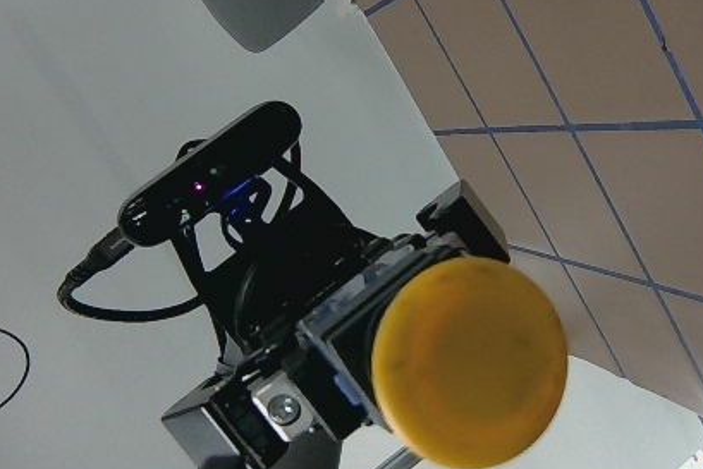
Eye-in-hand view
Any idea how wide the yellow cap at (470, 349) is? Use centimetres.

3.9 centimetres

